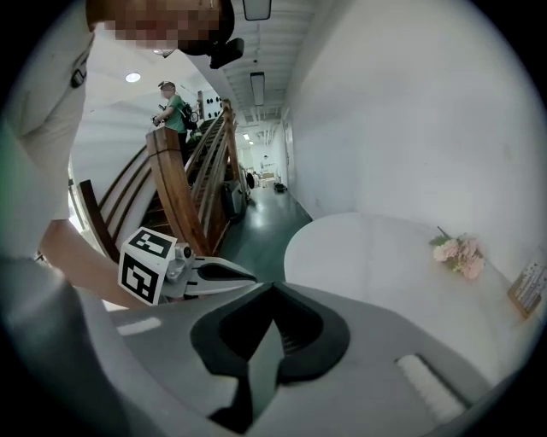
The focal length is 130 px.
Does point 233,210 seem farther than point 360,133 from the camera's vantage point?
Yes

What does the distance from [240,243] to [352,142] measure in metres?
1.715

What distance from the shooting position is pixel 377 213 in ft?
2.179

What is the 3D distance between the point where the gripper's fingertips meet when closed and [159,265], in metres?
0.128

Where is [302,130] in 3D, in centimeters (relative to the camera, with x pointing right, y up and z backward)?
(46.8, 138.2, -176.3)

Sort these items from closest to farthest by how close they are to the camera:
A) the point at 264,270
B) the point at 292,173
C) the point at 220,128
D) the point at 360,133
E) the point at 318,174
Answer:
the point at 360,133, the point at 264,270, the point at 318,174, the point at 220,128, the point at 292,173

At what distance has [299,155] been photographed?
7.269 feet

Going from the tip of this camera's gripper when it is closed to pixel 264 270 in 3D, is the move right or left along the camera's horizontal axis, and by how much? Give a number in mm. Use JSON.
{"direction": "left", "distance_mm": 84}

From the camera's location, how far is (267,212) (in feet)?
9.013

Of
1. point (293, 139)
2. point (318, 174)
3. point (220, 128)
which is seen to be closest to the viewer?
point (318, 174)

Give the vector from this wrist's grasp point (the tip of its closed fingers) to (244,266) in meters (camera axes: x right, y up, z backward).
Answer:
(-0.310, -0.494, -1.280)

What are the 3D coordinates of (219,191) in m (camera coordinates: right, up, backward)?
(-0.842, 0.420, -1.913)

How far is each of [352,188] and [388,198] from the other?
1.147 feet

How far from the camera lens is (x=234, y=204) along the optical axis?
2.247 m

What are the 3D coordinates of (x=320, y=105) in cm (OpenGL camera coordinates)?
(50.2, 118.7, -105.1)

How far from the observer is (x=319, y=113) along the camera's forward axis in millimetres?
1149

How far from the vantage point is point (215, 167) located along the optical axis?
5.204 ft

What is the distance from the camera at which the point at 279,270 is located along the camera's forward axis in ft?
4.239

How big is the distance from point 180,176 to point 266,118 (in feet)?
12.972

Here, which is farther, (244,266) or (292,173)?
(292,173)

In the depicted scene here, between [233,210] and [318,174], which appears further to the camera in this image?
[233,210]

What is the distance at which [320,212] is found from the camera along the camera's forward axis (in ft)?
5.264

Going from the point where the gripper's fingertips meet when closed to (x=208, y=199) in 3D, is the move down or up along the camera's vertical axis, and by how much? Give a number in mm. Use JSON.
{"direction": "up", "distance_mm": 271}

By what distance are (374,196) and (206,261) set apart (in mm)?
897

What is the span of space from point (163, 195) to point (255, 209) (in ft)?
7.526

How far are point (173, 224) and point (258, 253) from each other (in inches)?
40.51

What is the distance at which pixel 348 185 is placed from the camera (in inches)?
37.02
